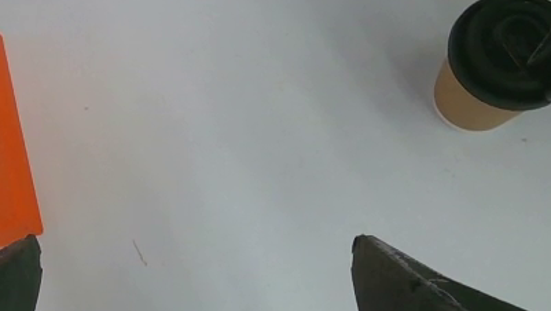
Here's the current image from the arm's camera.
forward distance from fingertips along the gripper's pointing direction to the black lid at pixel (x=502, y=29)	23.5 centimetres.
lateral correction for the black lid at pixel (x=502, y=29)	Right 21.2 centimetres.
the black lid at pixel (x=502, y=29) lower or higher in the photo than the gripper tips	Higher.
